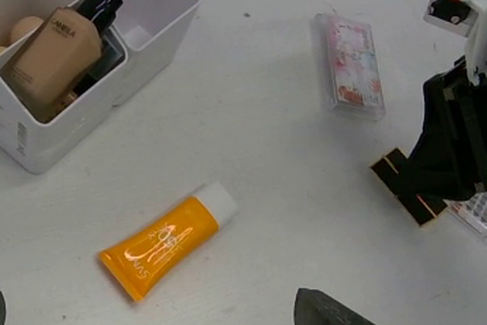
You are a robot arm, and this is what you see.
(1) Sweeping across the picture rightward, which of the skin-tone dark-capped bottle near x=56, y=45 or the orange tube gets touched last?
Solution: The orange tube.
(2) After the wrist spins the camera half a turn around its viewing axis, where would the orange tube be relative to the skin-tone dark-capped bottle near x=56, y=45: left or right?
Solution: Left.
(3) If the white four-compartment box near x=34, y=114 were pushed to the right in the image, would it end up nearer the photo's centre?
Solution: Yes.
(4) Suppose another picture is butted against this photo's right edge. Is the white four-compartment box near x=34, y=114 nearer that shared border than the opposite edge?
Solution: No.
